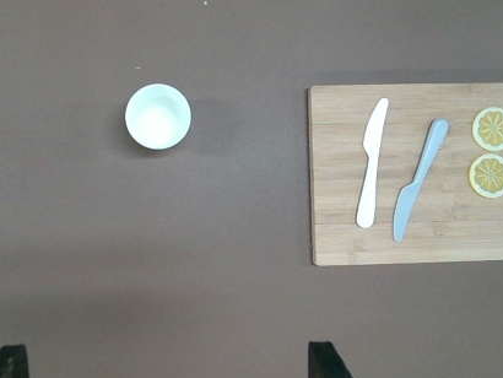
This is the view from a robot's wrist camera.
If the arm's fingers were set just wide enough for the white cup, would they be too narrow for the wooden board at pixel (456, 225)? yes
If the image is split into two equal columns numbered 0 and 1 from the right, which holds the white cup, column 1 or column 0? column 1
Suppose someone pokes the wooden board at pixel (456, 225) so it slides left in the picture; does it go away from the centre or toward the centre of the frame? toward the centre
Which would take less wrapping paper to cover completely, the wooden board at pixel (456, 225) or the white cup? the white cup
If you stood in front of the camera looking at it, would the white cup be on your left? no
